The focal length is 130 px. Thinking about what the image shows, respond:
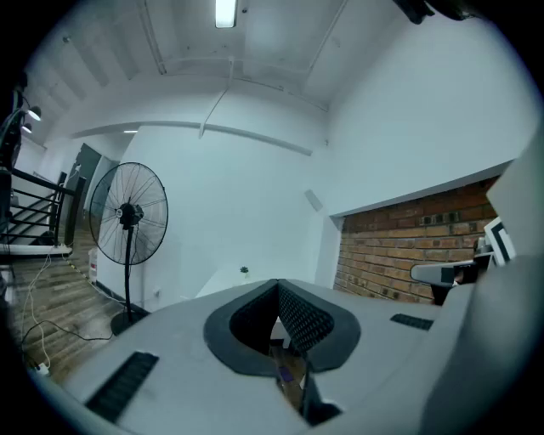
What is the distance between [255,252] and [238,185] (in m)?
0.624

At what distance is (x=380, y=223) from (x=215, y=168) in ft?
4.644

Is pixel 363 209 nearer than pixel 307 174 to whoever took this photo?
Yes

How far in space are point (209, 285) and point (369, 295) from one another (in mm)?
999

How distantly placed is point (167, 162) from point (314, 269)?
1.738 m

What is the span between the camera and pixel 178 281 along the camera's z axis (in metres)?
0.904

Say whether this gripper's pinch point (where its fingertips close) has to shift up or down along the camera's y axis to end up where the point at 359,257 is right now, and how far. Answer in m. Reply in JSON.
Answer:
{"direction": "down", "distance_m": 0.234}

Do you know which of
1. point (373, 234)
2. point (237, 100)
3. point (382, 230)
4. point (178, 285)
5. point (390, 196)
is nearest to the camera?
point (390, 196)

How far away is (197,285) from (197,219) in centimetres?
57.3

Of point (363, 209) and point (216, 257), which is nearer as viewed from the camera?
point (363, 209)

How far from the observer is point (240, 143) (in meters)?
1.187

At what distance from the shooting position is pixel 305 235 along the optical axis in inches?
47.40

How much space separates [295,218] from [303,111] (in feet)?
4.555

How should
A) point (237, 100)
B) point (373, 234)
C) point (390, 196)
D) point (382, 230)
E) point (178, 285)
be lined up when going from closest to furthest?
point (390, 196) < point (382, 230) < point (373, 234) < point (178, 285) < point (237, 100)

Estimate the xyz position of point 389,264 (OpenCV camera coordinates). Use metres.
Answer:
(0.670, 0.273, 0.576)

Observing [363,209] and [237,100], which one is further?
[237,100]

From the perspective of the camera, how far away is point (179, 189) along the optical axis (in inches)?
39.79

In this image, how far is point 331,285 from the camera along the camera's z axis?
1.019 metres

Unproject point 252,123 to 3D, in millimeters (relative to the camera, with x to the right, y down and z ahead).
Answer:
(-234, -1011, 1181)

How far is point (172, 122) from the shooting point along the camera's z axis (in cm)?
101.2

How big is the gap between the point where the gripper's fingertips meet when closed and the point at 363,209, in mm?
913

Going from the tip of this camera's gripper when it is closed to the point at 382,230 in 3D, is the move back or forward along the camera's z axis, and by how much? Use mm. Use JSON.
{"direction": "forward", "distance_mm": 583}

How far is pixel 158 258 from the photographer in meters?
0.889

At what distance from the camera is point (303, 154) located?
132.7cm

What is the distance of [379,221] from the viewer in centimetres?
72.7

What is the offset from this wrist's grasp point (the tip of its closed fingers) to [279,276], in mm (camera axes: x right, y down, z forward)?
(32, 477, 988)

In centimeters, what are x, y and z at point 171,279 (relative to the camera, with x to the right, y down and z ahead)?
(-91.7, 55.1, 89.1)
